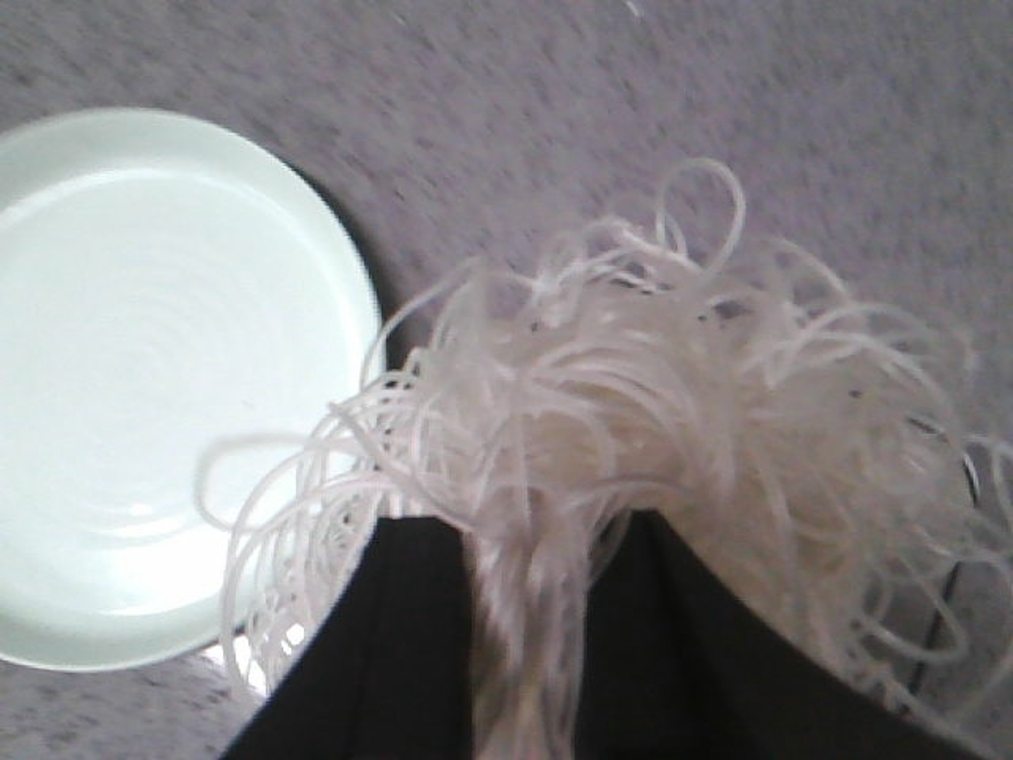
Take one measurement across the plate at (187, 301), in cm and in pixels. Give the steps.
Actual size ≈ 17.8 cm
Edge pixels: (189, 117), (189, 648)
Apparent size = 648 - 117 = 531 px
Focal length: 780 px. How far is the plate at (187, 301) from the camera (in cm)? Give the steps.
Distance from the camera = focal length · actual size / apparent size = 780 · 17.8 / 531 = 26.1 cm
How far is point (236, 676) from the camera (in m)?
0.248
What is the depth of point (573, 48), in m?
0.307
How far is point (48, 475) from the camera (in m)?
0.264
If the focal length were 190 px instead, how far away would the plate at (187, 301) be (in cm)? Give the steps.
Distance from the camera = focal length · actual size / apparent size = 190 · 17.8 / 531 = 6.4 cm
